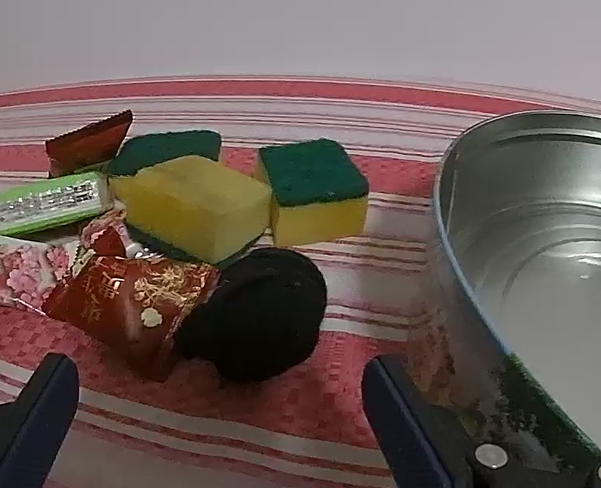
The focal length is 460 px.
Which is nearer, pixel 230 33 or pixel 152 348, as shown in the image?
pixel 152 348

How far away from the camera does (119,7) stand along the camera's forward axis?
1.520ft

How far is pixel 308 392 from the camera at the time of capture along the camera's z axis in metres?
0.168

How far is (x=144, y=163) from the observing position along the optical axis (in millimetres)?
265

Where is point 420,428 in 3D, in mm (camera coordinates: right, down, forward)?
(24, 34, 81)

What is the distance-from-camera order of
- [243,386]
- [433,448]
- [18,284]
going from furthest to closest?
[18,284] > [243,386] > [433,448]

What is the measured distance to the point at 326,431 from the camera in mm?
154

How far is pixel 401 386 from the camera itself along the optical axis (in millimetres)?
94

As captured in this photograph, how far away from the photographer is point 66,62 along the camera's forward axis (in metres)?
0.513

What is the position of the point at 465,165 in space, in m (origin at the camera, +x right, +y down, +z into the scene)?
(0.083, -0.038, 0.220)

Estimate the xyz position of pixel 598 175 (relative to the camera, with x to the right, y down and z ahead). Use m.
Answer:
(0.185, -0.039, 0.241)

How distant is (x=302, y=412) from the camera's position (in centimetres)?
16.1

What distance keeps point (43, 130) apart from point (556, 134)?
0.418m

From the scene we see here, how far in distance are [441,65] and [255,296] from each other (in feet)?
1.336

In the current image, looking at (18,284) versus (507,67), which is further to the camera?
(507,67)

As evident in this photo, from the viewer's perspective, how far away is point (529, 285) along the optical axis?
21.4cm

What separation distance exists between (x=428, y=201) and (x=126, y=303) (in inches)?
7.19

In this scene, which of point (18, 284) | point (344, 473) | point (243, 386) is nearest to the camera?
point (344, 473)

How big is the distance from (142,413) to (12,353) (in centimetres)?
7.1

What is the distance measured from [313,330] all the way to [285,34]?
15.40 inches

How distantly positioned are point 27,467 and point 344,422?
112mm

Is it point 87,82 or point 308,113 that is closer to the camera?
point 308,113

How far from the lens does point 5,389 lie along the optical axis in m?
0.156
